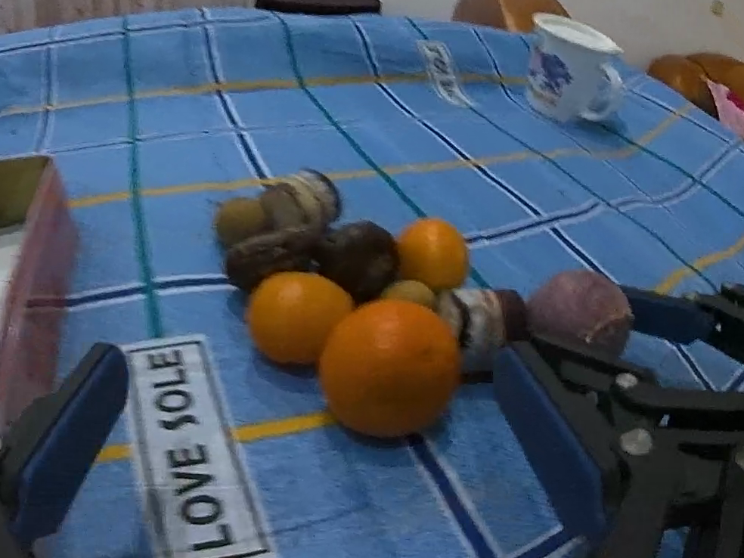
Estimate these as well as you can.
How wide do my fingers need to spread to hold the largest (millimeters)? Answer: 45
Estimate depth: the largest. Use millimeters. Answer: 130
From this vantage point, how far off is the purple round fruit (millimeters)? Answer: 143
